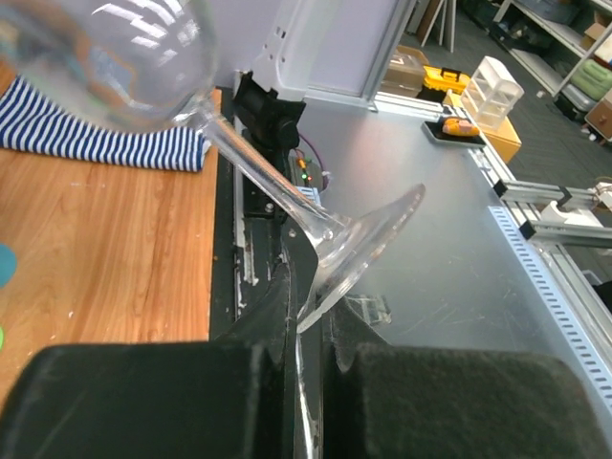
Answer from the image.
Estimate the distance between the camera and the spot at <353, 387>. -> approximately 38 millimetres
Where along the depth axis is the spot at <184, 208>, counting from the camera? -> approximately 505 millimetres
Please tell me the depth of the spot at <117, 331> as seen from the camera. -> approximately 377 millimetres
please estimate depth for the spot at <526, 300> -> approximately 574 millimetres
